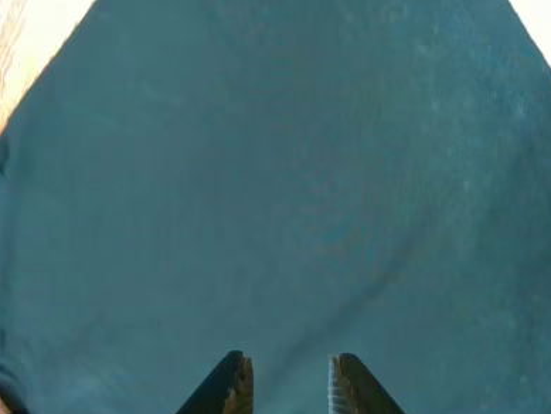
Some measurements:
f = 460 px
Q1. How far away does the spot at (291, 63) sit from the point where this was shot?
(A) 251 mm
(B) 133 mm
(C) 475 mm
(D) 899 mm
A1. A

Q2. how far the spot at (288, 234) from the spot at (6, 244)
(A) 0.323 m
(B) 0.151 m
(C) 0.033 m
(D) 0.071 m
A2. A

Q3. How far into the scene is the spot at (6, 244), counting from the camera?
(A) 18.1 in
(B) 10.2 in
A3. A

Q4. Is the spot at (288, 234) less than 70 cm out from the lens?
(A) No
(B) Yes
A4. B

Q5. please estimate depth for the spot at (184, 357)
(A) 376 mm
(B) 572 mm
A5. A

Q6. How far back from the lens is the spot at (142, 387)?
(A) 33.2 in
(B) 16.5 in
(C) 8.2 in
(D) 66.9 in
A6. B

